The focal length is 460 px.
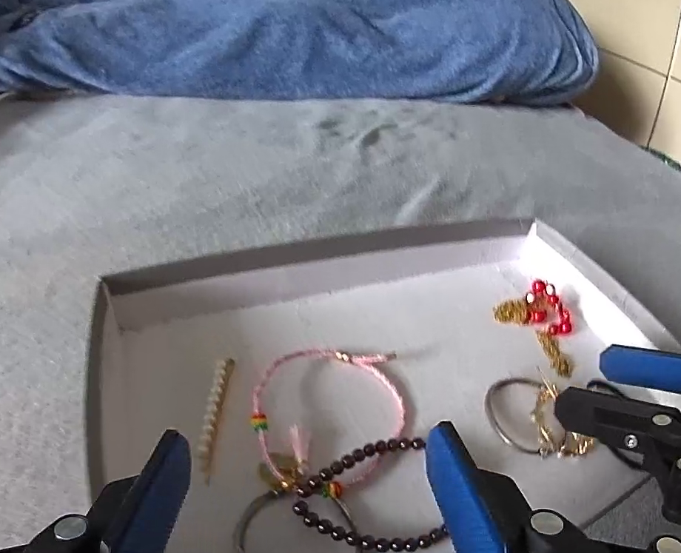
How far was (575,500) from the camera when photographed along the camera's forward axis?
0.168 meters

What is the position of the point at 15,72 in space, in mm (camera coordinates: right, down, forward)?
(-553, -377, 587)

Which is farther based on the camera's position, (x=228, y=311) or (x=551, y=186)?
(x=551, y=186)

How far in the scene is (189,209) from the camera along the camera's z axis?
0.350 metres

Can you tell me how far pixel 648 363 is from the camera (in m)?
0.176

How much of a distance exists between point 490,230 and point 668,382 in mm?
163

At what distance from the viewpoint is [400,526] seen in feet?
0.511

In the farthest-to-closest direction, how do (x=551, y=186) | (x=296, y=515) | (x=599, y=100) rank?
(x=599, y=100), (x=551, y=186), (x=296, y=515)

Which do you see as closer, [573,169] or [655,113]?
[573,169]

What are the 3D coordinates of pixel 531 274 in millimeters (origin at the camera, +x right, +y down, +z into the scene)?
(139, -4, 312)

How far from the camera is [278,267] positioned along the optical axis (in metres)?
0.249

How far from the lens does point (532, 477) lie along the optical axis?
0.177 meters

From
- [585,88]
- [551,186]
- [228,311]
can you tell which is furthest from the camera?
[585,88]

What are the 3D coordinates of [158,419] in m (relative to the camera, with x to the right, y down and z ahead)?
(-0.081, 0.063, 0.184)

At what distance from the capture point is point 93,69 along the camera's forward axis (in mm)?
656

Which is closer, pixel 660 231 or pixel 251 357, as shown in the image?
pixel 251 357

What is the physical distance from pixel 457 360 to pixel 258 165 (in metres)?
0.282

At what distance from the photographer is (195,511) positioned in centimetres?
15.1

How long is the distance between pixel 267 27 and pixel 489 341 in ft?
2.305

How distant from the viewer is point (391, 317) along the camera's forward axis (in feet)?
0.848

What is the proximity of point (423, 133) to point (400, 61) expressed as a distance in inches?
11.55

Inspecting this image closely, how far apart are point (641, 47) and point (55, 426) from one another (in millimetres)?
1752

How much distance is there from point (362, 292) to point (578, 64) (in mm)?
858
